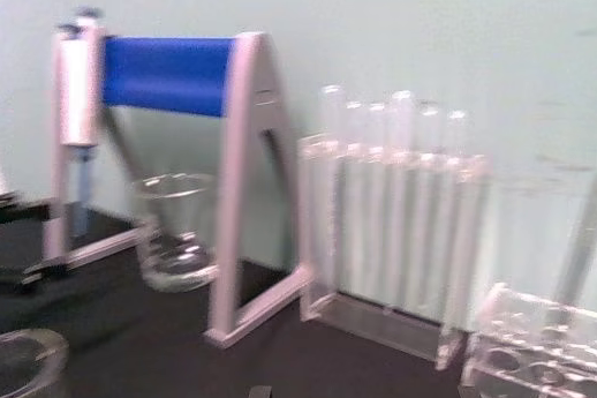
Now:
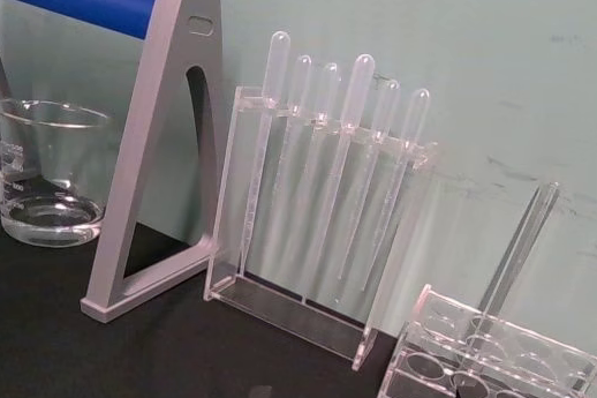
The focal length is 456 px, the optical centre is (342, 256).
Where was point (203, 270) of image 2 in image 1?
[301, 294]
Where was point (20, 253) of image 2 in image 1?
[160, 299]
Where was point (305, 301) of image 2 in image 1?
[393, 311]
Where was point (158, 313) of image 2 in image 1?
[267, 335]
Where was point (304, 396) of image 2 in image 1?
[393, 396]
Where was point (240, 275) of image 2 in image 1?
[334, 294]
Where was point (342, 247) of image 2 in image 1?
[417, 258]
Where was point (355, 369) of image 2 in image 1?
[439, 369]
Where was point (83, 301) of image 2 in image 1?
[205, 333]
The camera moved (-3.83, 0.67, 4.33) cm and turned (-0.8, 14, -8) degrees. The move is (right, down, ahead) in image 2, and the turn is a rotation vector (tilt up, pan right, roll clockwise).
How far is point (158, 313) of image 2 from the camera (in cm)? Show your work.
In image 1: (267, 335)
Lens distortion: small
Corrected for the turn = (267, 335) rotated by (0.8, -14, 8) degrees = (135, 314)
Disparity in x = 135 - 158 = -23 px
Pixels from centre = 135 - 342 = -207 px
Depth = (focal length * move right - pixels from centre * move ahead) / disparity = (456 * (-3.83) - (-207) * 4.33) / (-23) = (-1746.48 - (-896.31)) / (-23) = -850.17 / (-23) = 37.0 cm
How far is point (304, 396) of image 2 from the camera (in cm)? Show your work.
In image 1: (393, 396)
Lens distortion: small
Corrected for the turn = (393, 396) rotated by (0.8, -14, 8) degrees = (262, 388)
Disparity in x = 262 - 304 = -42 px
Pixels from centre = 262 - 342 = -80 px
Depth = (focal length * move right - pixels from centre * move ahead) / disparity = (456 * (-3.83) - (-80) * 4.33) / (-42) = (-1746.48 - (-346.4)) / (-42) = -1400.08 / (-42) = 33.3 cm
